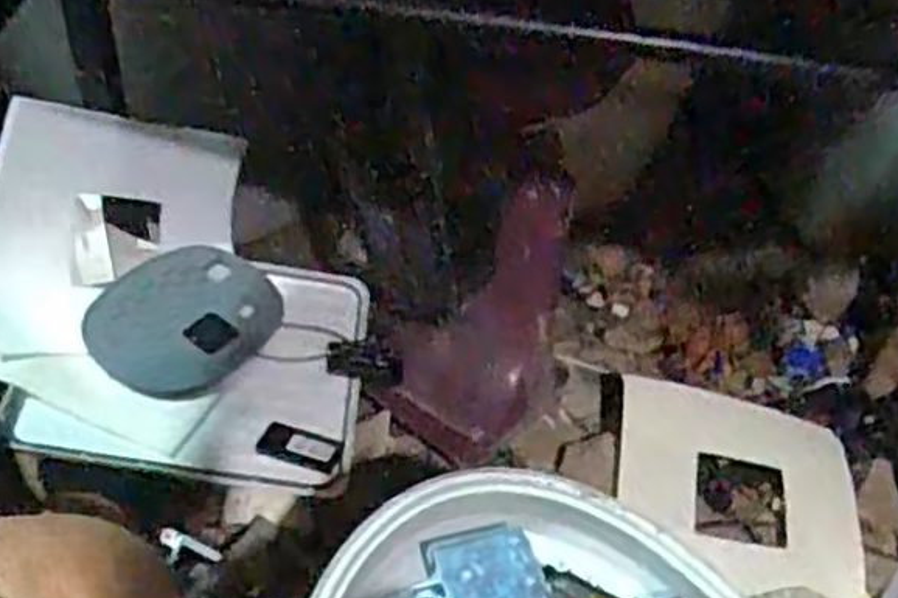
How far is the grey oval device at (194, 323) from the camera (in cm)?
99.1
